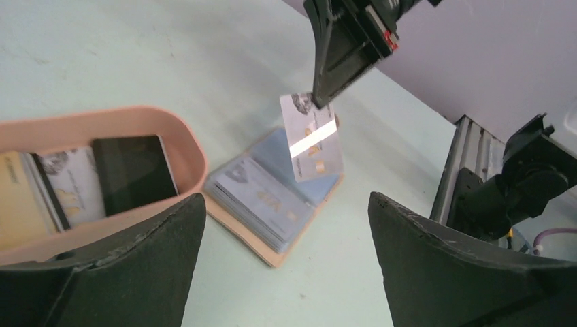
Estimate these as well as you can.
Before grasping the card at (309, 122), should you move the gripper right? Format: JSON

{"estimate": true}

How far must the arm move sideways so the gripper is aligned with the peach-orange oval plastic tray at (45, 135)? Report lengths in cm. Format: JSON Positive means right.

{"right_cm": -19.0}

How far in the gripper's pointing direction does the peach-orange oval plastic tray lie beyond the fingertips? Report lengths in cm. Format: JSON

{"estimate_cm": 8.1}

